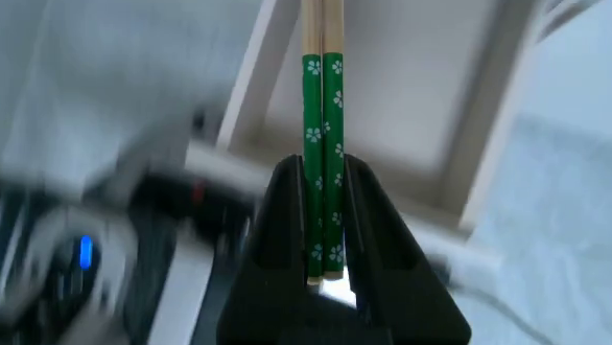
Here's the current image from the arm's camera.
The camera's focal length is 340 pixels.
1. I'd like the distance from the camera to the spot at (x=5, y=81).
Roughly 1016 mm.
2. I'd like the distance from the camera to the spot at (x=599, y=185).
Roughly 879 mm.
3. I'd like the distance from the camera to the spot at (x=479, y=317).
Roughly 965 mm.
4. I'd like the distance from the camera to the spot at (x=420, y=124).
Roughly 593 mm.
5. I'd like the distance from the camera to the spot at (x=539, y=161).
Roughly 893 mm.
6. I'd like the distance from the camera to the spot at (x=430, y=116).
Roughly 590 mm.
